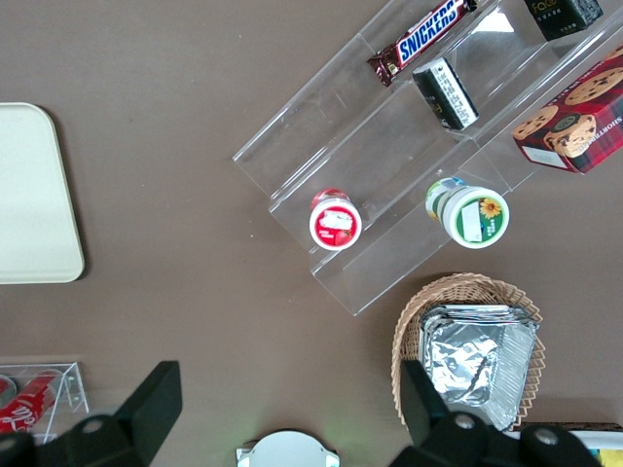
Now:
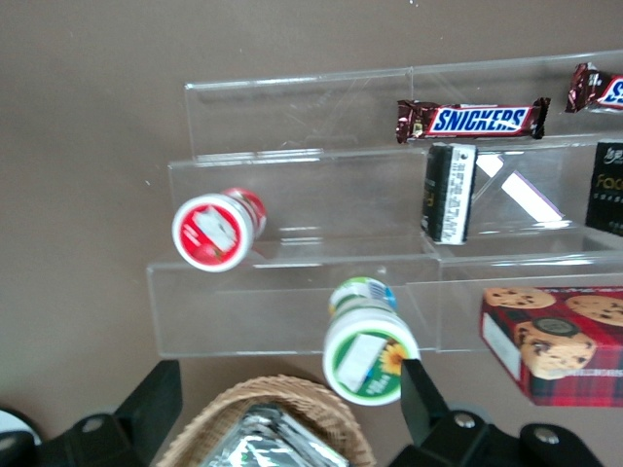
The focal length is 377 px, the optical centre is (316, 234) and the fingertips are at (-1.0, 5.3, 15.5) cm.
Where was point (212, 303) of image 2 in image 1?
[361, 263]
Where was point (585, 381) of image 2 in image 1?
[603, 139]
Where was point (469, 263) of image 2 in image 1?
[491, 124]
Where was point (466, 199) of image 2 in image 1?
[460, 90]
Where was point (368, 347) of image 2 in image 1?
[471, 212]
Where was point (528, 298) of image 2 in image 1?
[540, 118]
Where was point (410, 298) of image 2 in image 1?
[469, 174]
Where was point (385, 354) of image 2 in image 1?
[483, 209]
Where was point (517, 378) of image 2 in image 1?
[565, 167]
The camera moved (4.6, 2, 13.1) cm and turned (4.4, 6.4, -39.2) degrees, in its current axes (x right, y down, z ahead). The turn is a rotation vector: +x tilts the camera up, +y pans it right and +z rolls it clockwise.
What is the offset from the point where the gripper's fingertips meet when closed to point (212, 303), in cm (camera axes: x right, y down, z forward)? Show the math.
In image 1: (361, 263)
Lens distortion: small
Without the rotation = (361, 263) rotated by (-4.4, -6.4, 39.2) degrees = (284, 298)
Shift in x = 284 - 212 = 72 px
Pixels from centre = 284 - 316 = -32 px
Depth = (focal length * move right - pixels from centre * move ahead) / shift = (377 * 4.6 - (-32) * 13.1) / 72 = (1734.2 - (-419.2)) / 72 = 2153.4 / 72 = 29.9 cm
Right of the camera = (x - centre x) * depth / focal length = (212 - 316) * 29.9 / 377 = -8.2 cm
Down from the camera = (y - centre y) * depth / focal length = (303 - 234) * 29.9 / 377 = 5.5 cm
From the fingertips = (right, down, depth) - fingertips = (-8.2, 5.5, 29.9) - (-1.0, 5.3, 15.5) = (-7.2, 0.2, 14.4) cm
Is that point where the fingertips would close? no
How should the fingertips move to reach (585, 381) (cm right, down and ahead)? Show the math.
In image 1: (603, 139)
Lens distortion: small
Without the rotation = (603, 139) rotated by (-4.4, -6.4, 39.2) degrees = (531, 347)
Shift in x = 531 - 585 = -54 px
Pixels from centre = 531 - 316 = 215 px
Depth = (focal length * move right - pixels from centre * move ahead) / shift = (377 * 4.6 - 215 * 13.1) / (-54) = (1734.2 - 2816.5) / (-54) = -1082.3 / (-54) = 20.0 cm
Right of the camera ~ 14.6 cm
Down from the camera ~ 8.0 cm
From the fingertips = (right, down, depth) - fingertips = (14.6, 8.0, 20.0) - (-1.0, 5.3, 15.5) = (15.6, 2.7, 4.5) cm
Is that point where the fingertips would close? no
